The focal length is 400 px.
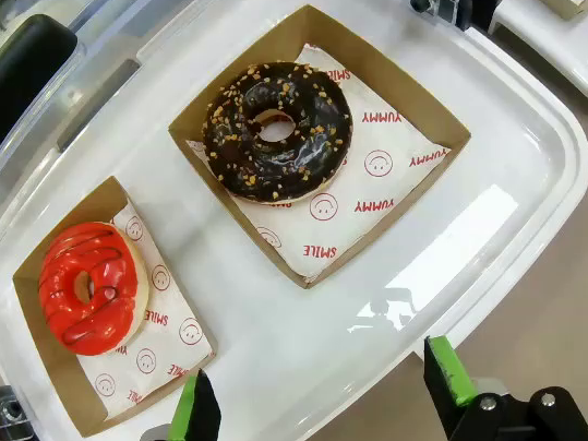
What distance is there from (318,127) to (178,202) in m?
0.111

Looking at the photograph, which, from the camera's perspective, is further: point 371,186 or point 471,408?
point 371,186

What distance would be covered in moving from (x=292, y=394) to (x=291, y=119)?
0.558ft

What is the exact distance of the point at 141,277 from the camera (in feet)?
0.780

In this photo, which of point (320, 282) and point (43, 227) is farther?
point (43, 227)

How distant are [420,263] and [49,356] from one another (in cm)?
26.7

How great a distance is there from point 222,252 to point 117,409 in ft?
0.469

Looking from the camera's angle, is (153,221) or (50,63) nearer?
(50,63)

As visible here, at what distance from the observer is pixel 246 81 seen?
0.771 ft

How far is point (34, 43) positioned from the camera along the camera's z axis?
0.065 metres

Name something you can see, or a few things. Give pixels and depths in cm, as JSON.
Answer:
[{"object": "red-glazed donut", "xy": [90, 286], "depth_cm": 24.5}]

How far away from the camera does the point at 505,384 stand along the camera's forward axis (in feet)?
0.701

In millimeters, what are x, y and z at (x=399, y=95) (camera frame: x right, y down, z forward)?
(69, -81, 241)

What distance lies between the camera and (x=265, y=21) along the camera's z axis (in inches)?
10.88

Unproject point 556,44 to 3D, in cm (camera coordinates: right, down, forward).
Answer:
(19.2, -12.9, 22.2)

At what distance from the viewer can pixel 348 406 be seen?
0.230m

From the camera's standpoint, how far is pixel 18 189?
0.961 ft

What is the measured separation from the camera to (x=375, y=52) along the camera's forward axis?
9.26 inches
